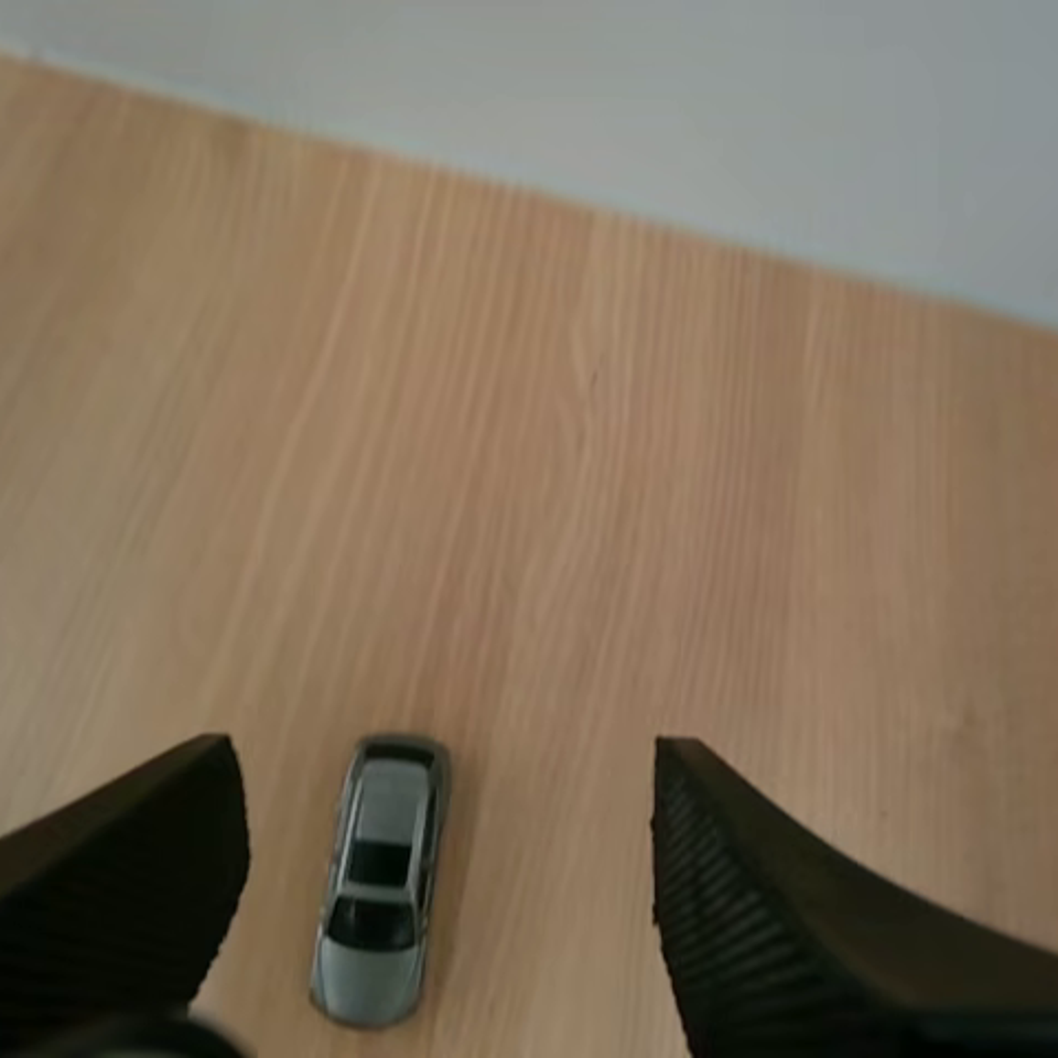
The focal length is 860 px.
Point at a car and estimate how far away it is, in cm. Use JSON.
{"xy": [371, 937], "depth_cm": 19.7}
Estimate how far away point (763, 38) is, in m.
0.247
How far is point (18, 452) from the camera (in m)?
0.247
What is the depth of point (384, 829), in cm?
20.5
